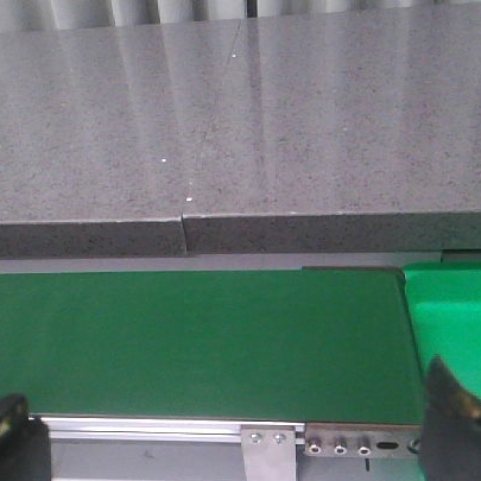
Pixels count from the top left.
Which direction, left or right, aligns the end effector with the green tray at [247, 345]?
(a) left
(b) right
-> (b) right
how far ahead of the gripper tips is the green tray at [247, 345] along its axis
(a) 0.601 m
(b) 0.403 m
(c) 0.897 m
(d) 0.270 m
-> (d) 0.270 m
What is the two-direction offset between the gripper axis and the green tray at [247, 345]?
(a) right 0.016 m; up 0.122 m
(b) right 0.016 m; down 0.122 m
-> (b) right 0.016 m; down 0.122 m
